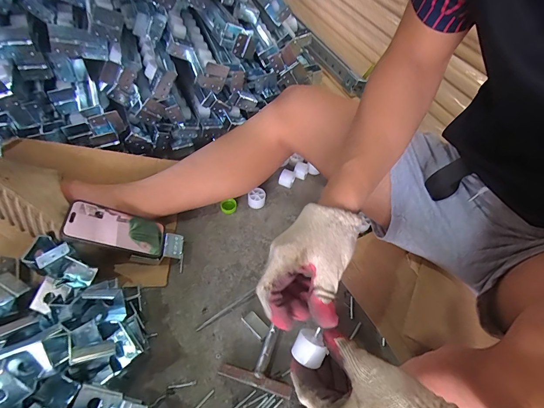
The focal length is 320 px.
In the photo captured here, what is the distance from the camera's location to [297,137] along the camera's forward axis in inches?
22.45

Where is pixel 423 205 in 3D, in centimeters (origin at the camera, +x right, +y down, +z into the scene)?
(22.5, 0.2, 47.2)

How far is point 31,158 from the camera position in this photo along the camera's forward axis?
1.718 feet

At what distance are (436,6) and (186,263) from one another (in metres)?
0.496

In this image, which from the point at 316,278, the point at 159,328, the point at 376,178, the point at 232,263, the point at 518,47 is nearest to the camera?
the point at 518,47

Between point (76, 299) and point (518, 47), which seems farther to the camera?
point (76, 299)

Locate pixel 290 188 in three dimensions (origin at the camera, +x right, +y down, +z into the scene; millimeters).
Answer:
(38, -34, 670)

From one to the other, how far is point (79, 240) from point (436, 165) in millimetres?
552

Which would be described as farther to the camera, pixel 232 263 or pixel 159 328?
pixel 232 263

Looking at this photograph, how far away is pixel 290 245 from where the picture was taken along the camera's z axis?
328 millimetres

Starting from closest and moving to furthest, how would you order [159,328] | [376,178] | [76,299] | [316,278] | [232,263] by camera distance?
[316,278] → [376,178] → [76,299] → [159,328] → [232,263]

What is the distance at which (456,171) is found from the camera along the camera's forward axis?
42.2cm

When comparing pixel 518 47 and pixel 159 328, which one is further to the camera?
pixel 159 328

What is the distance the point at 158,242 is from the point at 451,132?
1.585 ft

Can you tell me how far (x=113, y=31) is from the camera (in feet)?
1.749

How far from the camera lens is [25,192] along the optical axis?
1.542ft

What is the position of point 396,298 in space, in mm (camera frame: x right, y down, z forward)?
(210, 159, 535)

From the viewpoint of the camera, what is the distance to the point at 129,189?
0.560 metres

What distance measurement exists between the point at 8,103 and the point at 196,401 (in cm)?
58.9

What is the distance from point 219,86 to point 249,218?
0.859ft

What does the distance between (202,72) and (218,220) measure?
0.279m

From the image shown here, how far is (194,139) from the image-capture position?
2.228 ft

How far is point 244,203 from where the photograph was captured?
63.9 centimetres
